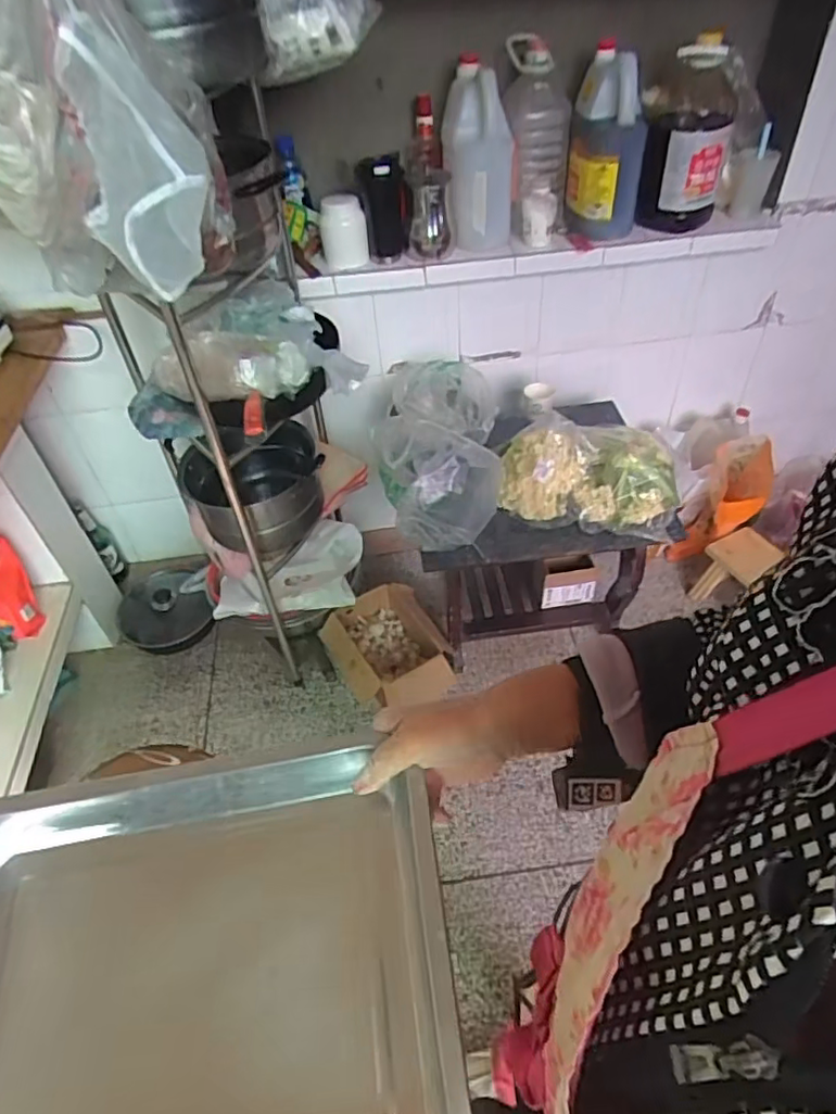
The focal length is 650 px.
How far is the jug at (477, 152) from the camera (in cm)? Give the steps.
Opposite edges: (468, 53), (487, 252)
True size ≈ 40.5 cm
Size in pixels = √((487 − 468)² + (252 − 53)²) = 200 px
Distance = focal length × true size ÷ size in pixels = 650 × 40.5 ÷ 200 = 131.6 cm
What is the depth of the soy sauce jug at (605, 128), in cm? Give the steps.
Opposite edges: (613, 39), (592, 244)
True size ≈ 40.7 cm
Size in pixels = √((613 − 592)² + (244 − 39)²) = 206 px
Distance = focal length × true size ÷ size in pixels = 650 × 40.7 ÷ 206 = 128.4 cm
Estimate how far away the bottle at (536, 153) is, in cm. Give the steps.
Opposite edges: (536, 35), (536, 248)
True size ≈ 43.0 cm
Size in pixels = 248 − 35 = 213 px
Distance = focal length × true size ÷ size in pixels = 650 × 43.0 ÷ 213 = 131.2 cm
